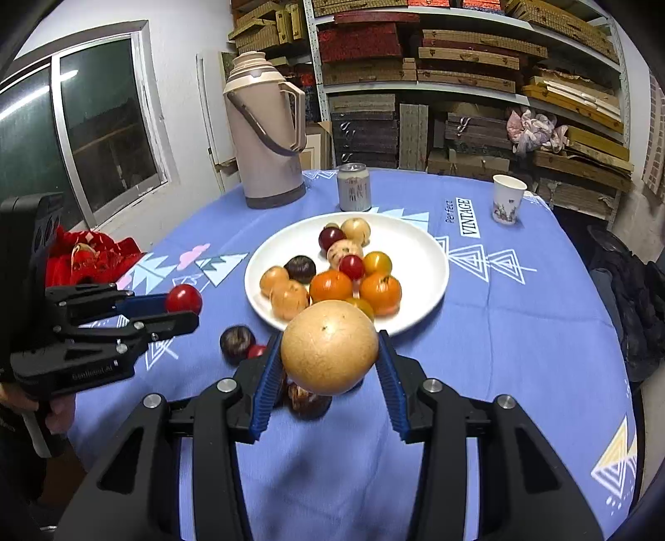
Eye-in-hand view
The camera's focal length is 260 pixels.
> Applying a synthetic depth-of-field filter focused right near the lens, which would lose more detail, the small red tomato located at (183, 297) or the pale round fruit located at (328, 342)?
the small red tomato
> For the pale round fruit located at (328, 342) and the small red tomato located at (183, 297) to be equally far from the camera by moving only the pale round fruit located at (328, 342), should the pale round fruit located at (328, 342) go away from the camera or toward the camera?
away from the camera
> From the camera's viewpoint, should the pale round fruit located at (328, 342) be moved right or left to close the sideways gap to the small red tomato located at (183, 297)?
left
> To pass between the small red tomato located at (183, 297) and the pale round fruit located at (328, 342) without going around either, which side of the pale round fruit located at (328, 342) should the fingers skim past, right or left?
left
